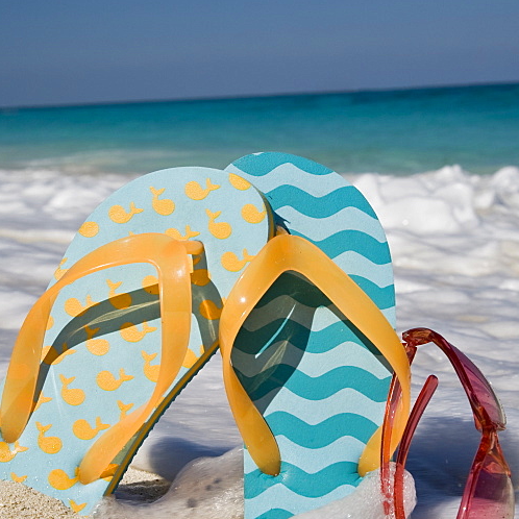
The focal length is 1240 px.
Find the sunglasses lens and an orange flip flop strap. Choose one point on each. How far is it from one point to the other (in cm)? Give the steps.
Sunglasses lens: at (484, 505), depth ≈ 66.6 cm
Orange flip flop strap: at (171, 338), depth ≈ 67.7 cm
Difference in the image plane ≈ 19.1 cm
Depth difference = 67.7 − 66.6 = 1.1 cm
Straight-line distance = √(difference in the image plane² + depth difference²) = √(19.1² + 1.1²) = 19.1 cm
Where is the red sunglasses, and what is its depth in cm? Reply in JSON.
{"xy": [484, 470], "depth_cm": 66.4}
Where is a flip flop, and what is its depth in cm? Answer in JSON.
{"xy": [311, 344], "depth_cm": 73.8}
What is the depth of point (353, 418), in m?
0.721
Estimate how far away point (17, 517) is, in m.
0.677
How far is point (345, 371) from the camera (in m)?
0.733
